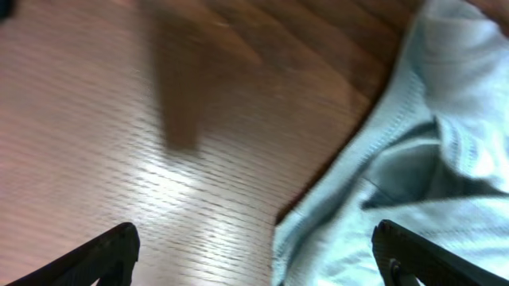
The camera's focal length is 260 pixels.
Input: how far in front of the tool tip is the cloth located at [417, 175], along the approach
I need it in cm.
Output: 5.1 cm
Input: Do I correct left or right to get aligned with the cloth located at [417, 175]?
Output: right
